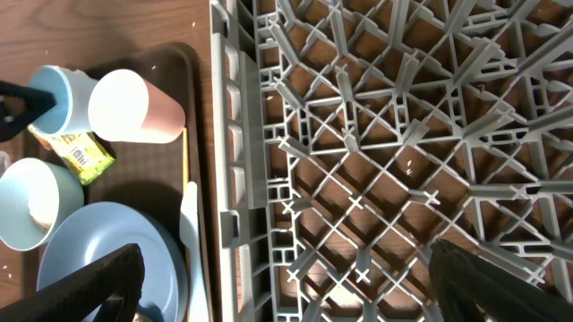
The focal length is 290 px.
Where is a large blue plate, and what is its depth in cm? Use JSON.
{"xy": [106, 226], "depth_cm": 37.1}
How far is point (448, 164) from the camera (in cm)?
27.6
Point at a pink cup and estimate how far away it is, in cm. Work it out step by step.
Location: (134, 113)
Edges: (135, 141), (138, 74)
Size in pixels = √((138 - 135)² + (141 - 74)²) = 67 px
Actual size ≈ 6.9 cm
Distance = focal length × actual size / size in pixels = 290 × 6.9 / 67 = 29.9 cm
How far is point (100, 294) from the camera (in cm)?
7.3
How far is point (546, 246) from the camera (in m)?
0.24
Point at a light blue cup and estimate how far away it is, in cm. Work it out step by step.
Location: (68, 84)
Edges: (56, 134), (65, 68)
Size in pixels = √((65 - 56)² + (134 - 68)²) = 67 px
Actual size ≈ 7.7 cm
Distance = focal length × actual size / size in pixels = 290 × 7.7 / 67 = 33.3 cm
